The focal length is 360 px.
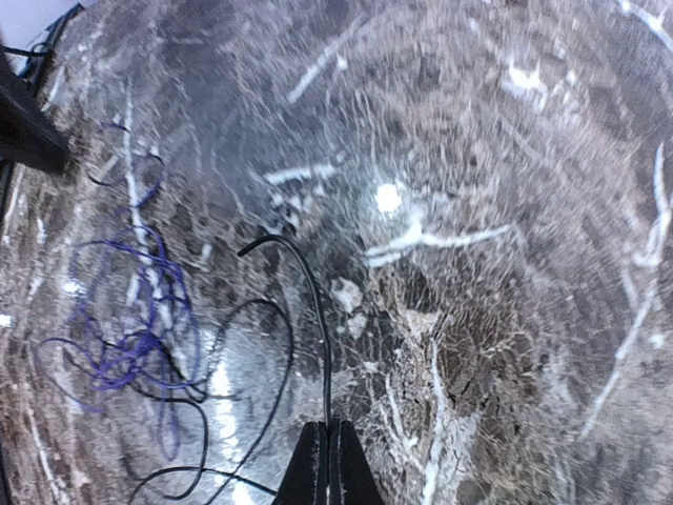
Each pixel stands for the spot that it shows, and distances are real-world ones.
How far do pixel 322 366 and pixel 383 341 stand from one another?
0.099 feet

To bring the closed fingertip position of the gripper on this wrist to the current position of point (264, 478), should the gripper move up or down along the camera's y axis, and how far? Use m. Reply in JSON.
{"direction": "down", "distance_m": 0.058}

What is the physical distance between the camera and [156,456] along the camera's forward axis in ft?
0.547

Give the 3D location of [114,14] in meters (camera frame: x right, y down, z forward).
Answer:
(-0.264, -0.296, 0.325)

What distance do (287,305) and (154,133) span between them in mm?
165

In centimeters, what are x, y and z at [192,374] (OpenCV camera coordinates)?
(-7.1, 6.4, 17.5)

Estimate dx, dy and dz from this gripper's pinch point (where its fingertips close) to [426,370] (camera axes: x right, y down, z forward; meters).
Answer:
(0.043, 0.000, 0.055)

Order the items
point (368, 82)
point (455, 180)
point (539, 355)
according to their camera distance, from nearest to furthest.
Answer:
point (539, 355)
point (455, 180)
point (368, 82)

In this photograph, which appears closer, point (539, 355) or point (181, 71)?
point (539, 355)

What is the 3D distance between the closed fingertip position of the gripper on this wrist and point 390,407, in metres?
0.063

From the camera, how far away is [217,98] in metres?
0.223

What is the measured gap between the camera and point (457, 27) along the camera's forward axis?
0.194 metres

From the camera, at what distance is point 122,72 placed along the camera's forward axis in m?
0.270

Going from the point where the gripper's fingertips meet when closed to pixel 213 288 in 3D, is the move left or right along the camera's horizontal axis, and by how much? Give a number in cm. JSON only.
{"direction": "left", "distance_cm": 6.0}

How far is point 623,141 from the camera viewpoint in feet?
0.490

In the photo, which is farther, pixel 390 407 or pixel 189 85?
pixel 189 85

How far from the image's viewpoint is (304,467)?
2.74 inches

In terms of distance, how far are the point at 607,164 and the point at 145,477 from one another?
12.31 inches

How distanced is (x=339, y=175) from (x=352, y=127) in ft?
0.099

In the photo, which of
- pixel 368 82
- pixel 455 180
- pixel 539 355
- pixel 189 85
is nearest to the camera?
pixel 539 355

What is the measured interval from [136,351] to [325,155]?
0.156m

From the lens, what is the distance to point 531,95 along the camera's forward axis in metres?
0.170

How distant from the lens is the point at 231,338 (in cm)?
17.5

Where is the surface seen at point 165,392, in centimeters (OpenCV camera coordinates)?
(-8.9, 7.7, 17.5)

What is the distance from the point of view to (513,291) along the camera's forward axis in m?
0.148

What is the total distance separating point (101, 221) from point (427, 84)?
233 millimetres

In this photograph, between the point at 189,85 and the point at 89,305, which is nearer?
the point at 89,305
